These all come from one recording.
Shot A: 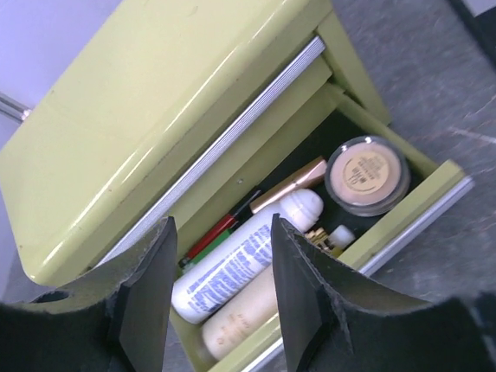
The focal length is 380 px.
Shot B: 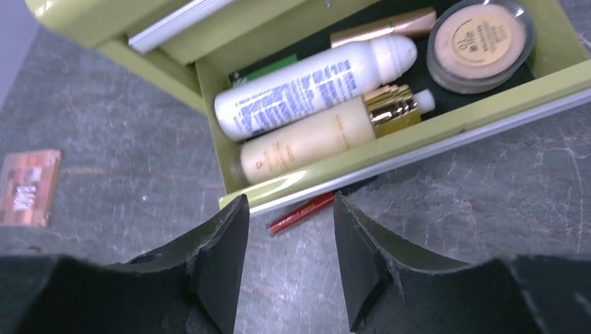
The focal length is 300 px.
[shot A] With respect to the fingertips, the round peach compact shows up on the right side of the frame.
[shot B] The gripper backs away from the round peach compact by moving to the left.
